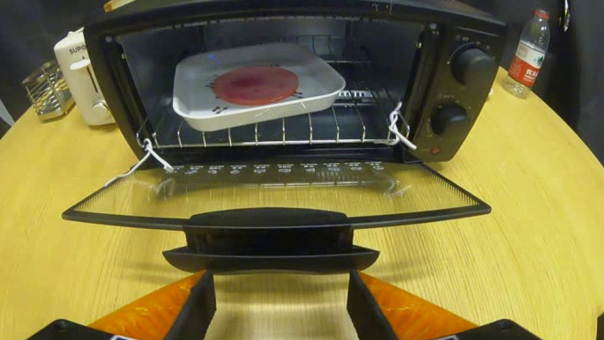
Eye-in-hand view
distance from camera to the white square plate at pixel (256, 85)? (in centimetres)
I'd estimate 24.9 cm.
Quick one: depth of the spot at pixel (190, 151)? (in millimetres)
226 mm, roughly.
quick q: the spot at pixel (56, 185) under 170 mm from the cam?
No
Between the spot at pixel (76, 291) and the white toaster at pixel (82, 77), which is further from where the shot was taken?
The more distant is the white toaster at pixel (82, 77).
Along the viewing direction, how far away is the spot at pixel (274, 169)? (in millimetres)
Looks like 232 mm.
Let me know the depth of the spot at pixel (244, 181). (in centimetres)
Its depth is about 23.4 cm.
